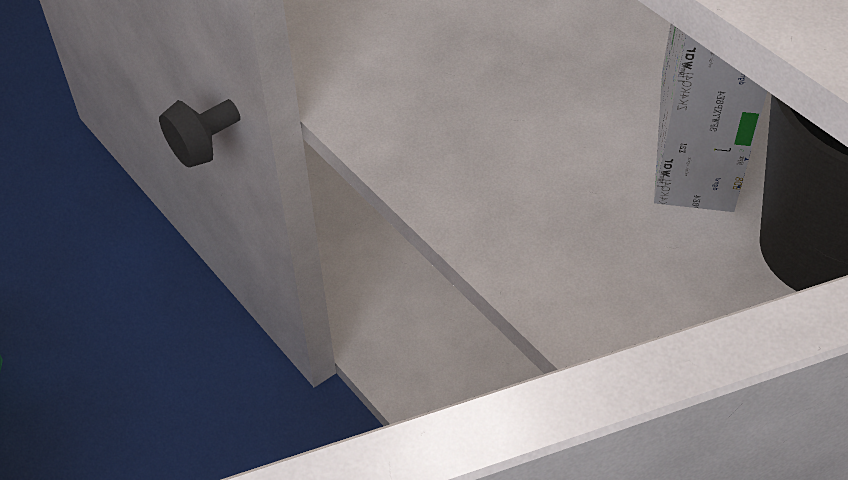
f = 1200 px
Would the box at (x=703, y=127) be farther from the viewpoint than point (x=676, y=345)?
Yes.

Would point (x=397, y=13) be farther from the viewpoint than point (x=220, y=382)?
No.

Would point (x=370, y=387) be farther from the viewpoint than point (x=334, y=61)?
Yes.

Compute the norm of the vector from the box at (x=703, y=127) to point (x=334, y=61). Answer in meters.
0.165 m.

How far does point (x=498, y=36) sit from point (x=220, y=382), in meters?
0.239 m.

